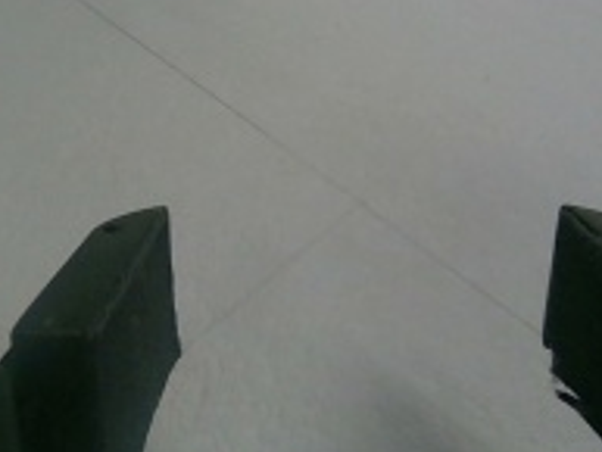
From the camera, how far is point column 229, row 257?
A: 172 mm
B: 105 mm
A
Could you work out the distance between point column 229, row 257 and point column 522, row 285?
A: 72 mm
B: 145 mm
A
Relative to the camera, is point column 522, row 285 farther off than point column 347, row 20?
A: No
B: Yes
A
